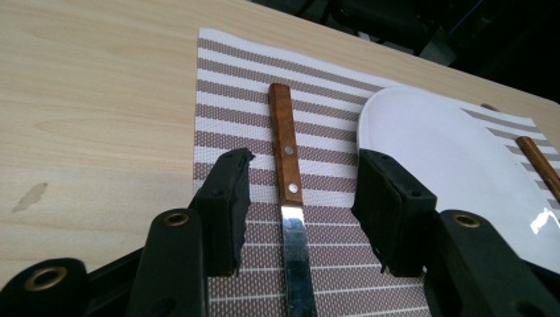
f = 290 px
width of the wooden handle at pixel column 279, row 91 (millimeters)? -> 14 mm.
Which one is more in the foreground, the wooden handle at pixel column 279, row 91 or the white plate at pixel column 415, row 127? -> The wooden handle.
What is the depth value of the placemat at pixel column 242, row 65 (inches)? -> 8.8 in.
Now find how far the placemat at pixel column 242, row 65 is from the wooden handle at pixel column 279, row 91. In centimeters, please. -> 4.1 cm.
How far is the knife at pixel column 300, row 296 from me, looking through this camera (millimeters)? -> 139 mm.
